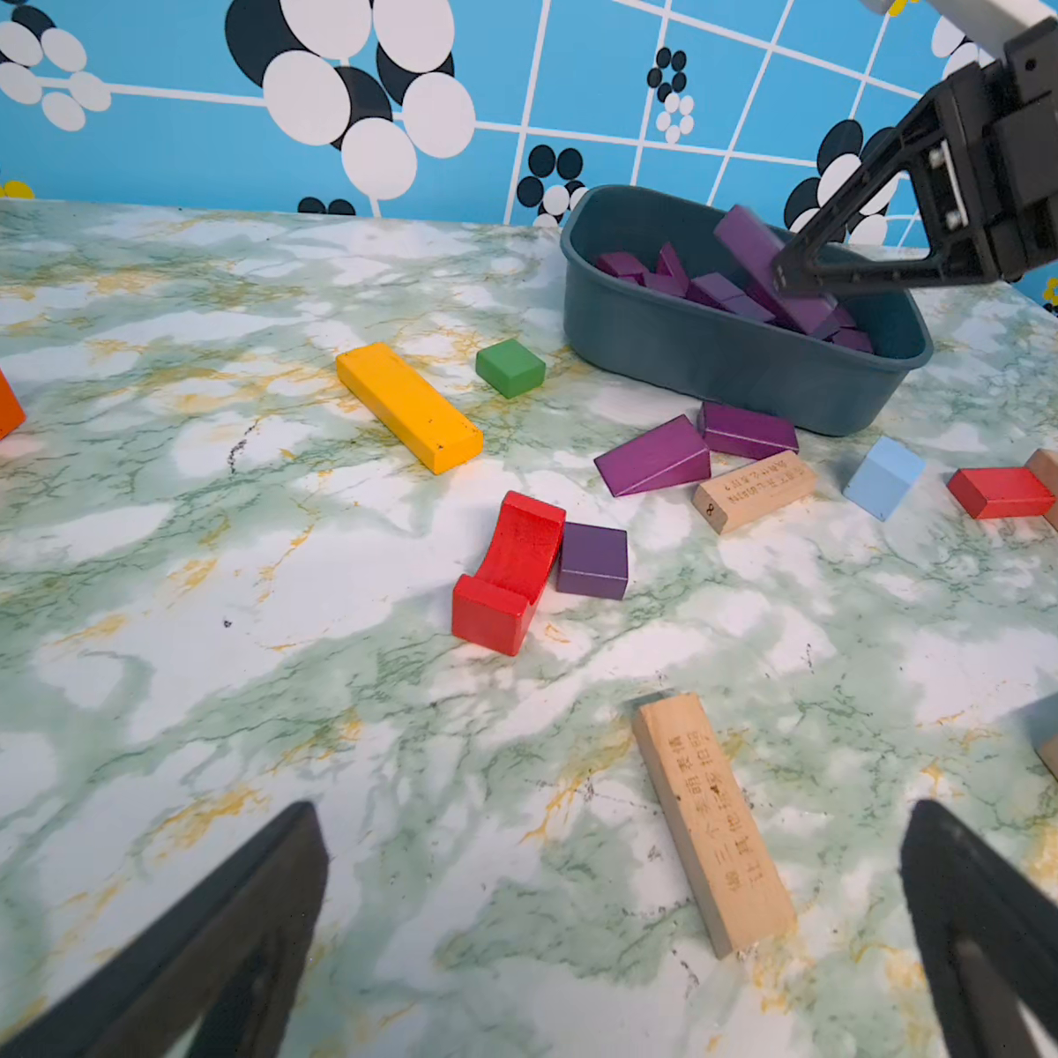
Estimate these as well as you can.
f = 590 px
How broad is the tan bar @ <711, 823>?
2.8 cm

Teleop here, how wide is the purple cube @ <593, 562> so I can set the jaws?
3.2 cm

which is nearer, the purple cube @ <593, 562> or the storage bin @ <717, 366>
The purple cube

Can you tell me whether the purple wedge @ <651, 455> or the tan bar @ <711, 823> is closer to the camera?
The tan bar

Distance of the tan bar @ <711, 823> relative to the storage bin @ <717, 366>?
24.8 cm

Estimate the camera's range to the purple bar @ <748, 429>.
36.5 cm

